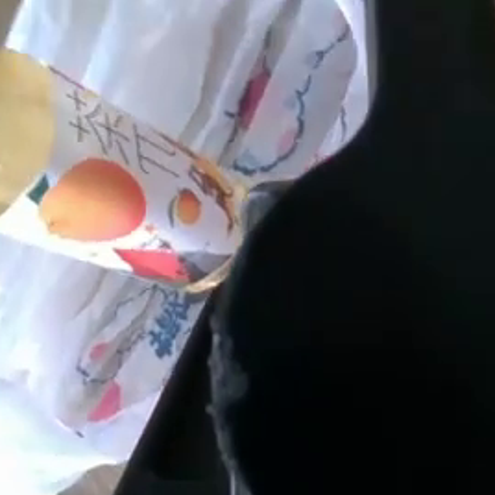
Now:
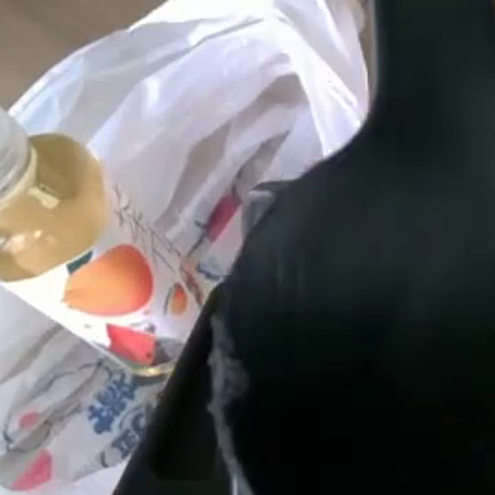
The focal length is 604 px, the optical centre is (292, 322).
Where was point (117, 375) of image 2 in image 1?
[171, 296]
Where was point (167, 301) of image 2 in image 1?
[171, 212]
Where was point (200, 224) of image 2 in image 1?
[230, 114]
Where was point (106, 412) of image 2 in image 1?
[164, 336]
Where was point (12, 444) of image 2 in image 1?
[88, 376]
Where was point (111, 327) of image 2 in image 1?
[121, 252]
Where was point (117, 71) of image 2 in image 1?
out of view
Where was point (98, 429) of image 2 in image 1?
[160, 353]
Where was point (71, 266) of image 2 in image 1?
[32, 196]
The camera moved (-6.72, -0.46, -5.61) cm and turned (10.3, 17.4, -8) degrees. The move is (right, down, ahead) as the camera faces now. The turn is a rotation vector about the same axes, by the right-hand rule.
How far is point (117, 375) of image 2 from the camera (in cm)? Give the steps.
Match in image 1: (171, 296)
Lens distortion: small
Corrected for the turn = (171, 296) rotated by (-10.3, -17.4, 8) degrees = (-43, 376)
Disparity in x = -43 − 117 = -160 px
Pixels from centre = -43 − 292 = -335 px
Depth = (focal length × move right − pixels from centre × move ahead) / disparity = (604 × (-6.72) − (-335) × (-5.61)) / (-160) = (-4058.88 − 1879.35) / (-160) = -5938.23 / (-160) = 37.1 cm
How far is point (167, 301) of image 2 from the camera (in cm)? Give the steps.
Match in image 1: (171, 212)
Lens distortion: small
Corrected for the turn = (171, 212) rotated by (-10.3, -17.4, 8) degrees = (-23, 285)
Disparity in x = -23 − 167 = -190 px
Pixels from centre = -23 − 292 = -315 px
Depth = (focal length × move right − pixels from centre × move ahead) / disparity = (604 × (-6.72) − (-315) × (-5.61)) / (-190) = (-4058.88 − 1767.15) / (-190) = -5826.03 / (-190) = 30.7 cm
